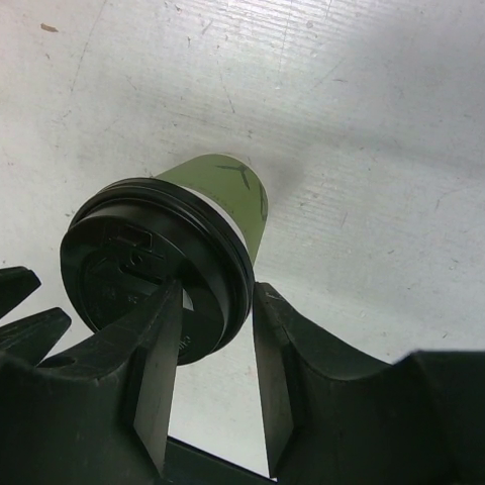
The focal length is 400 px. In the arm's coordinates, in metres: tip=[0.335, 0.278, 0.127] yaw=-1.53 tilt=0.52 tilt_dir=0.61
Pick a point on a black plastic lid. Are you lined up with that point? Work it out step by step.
Black plastic lid: pixel (146, 231)
Going straight down, the gripper lands at: (217, 288)
Gap right in the image ≈ -0.026 m
Gap up in the image ≈ 0.021 m
Image right, in the arm's axes = (cos(yaw), sin(yaw)) = (cos(-1.53), sin(-1.53)) = (0.041, -0.999)
Image up, in the arm's axes = (-sin(yaw), cos(yaw)) = (0.999, 0.041)
Move = gap right * image right + gap up * image up = -0.026 * (0.041, -0.999) + 0.021 * (0.999, 0.041) = (0.020, 0.027) m
New position = tip + move = (0.335, 0.278) + (0.020, 0.027) = (0.355, 0.305) m
Length of the move = sqrt(0.020^2 + 0.027^2) = 0.034 m
Lined up (within 0.02 m)? 0.034 >= 0.02, so no
